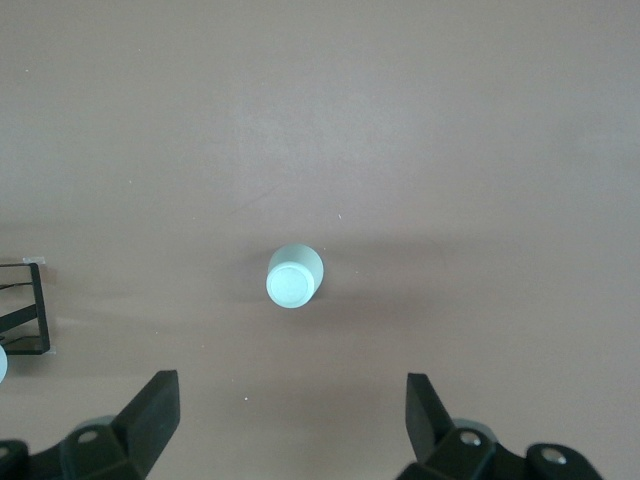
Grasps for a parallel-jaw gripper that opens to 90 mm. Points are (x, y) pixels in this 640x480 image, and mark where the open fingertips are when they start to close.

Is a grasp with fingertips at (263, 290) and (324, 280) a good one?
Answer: Yes

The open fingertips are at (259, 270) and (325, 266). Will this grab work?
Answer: Yes

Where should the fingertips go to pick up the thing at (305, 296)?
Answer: [[264, 263], [324, 286]]

